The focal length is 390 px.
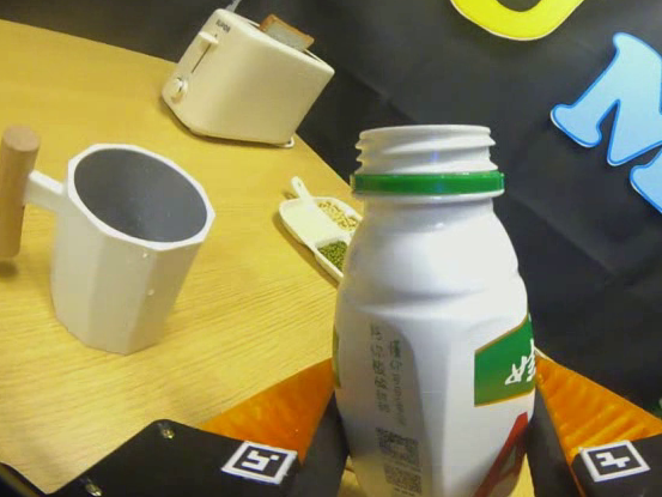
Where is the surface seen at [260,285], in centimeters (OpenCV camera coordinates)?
(-6.2, 3.7, 33.6)

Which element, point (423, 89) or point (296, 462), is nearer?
point (296, 462)

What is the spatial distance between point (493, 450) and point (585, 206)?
0.667 m

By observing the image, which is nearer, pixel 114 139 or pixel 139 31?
pixel 114 139

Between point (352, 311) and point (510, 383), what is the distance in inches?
1.80

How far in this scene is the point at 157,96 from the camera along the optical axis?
20.70 inches

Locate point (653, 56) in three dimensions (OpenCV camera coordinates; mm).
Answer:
(581, -410, 462)

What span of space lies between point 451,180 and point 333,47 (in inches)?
33.32

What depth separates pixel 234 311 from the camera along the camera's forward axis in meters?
0.288

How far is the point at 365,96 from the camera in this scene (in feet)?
2.482

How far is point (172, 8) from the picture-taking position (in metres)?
0.728

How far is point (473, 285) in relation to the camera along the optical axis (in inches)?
3.32

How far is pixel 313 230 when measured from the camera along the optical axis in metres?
0.437

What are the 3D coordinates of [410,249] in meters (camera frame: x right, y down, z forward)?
(0.018, 0.000, 0.087)

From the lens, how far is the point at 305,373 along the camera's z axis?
13.7 cm

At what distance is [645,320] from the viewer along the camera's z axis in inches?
22.37

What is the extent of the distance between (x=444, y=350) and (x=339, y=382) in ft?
0.131

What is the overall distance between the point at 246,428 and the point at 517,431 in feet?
0.252

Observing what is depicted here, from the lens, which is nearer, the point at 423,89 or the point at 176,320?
the point at 176,320

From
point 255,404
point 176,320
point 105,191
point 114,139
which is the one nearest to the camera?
point 255,404

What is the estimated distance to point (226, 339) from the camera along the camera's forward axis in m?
0.259

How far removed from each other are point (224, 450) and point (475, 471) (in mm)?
69

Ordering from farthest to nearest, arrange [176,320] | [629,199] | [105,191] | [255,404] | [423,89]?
[423,89] > [629,199] > [176,320] > [105,191] > [255,404]
